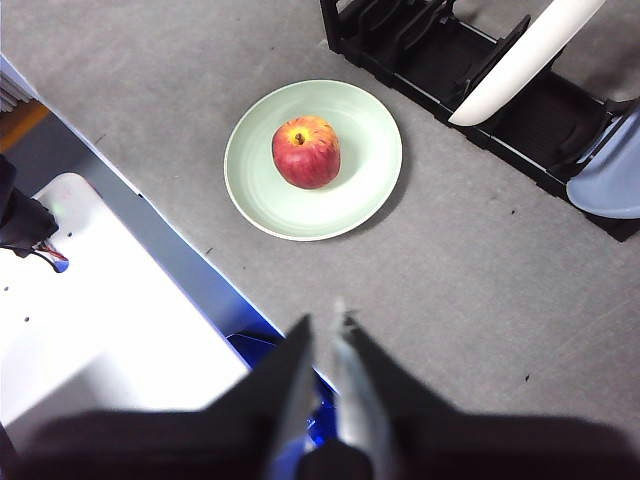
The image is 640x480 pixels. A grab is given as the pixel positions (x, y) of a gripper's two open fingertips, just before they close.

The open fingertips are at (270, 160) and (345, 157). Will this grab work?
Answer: Yes

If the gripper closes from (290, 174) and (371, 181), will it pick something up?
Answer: No

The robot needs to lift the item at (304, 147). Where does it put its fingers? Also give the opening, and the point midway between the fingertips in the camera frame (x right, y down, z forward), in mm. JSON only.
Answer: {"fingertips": [[268, 169], [347, 142]], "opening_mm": 90, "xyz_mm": [-21, -88, 482]}

